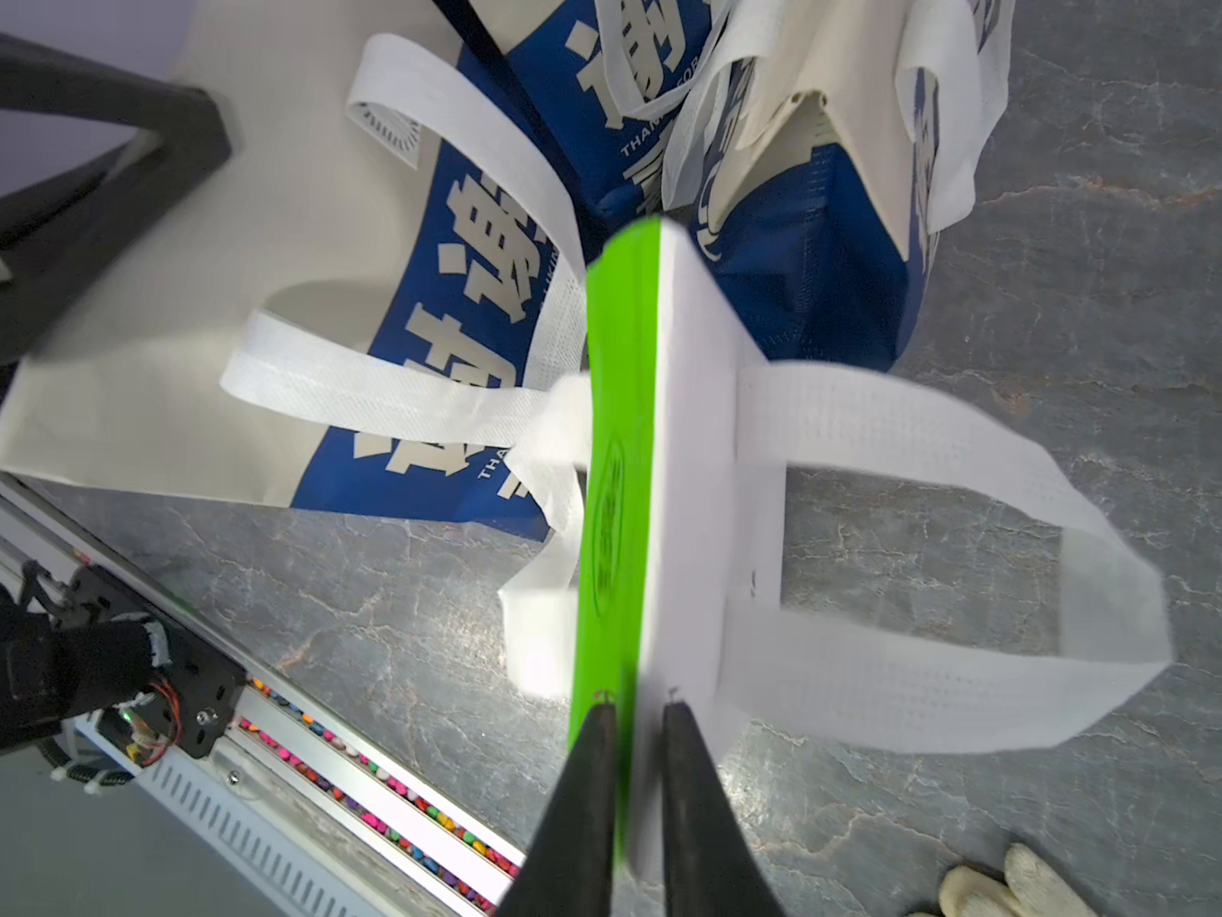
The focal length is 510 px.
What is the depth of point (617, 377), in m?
0.10
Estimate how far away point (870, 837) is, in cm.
32.2
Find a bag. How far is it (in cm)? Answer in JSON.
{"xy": [845, 103], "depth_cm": 12.8}
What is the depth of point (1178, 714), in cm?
29.9
